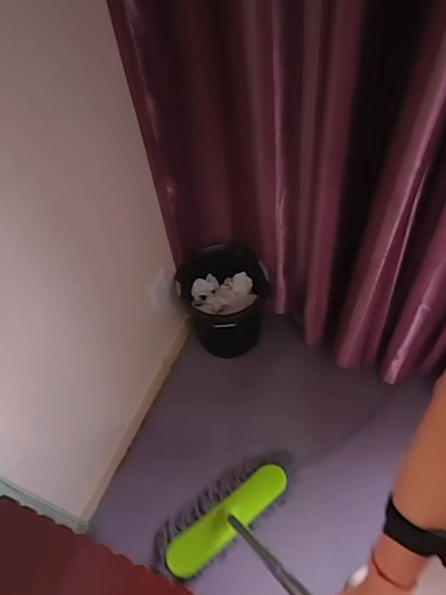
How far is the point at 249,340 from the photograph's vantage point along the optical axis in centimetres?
154.6

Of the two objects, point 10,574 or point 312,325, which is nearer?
point 10,574

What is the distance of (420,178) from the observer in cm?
81.2

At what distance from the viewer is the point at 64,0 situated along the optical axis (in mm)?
873

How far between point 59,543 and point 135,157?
87.9 centimetres

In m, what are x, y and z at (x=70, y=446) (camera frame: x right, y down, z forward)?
(-0.482, 0.470, 1.473)

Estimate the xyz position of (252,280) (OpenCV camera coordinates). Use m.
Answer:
(0.095, -0.054, 1.492)

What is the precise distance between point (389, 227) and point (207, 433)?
3.164ft

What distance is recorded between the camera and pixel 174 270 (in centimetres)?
150.2

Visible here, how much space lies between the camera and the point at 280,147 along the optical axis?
1000 millimetres

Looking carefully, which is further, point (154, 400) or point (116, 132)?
point (154, 400)

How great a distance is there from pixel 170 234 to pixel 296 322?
50.2cm

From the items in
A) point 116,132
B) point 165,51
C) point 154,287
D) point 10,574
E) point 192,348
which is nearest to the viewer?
point 10,574

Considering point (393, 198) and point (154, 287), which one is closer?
point (393, 198)

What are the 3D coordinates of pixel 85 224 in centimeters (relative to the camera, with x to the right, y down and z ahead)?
(-40.5, -21.4, 137.1)

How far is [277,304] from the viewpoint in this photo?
149.9 cm

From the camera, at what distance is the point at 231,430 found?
62.70 inches

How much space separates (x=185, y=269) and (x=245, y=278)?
196 millimetres

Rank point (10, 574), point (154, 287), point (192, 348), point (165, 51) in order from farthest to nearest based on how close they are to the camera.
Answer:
point (192, 348), point (154, 287), point (165, 51), point (10, 574)

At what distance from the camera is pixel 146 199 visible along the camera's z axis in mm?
1308

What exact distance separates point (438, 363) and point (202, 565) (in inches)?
32.58

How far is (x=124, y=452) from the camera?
1.517 metres

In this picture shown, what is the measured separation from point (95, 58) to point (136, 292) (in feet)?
2.317
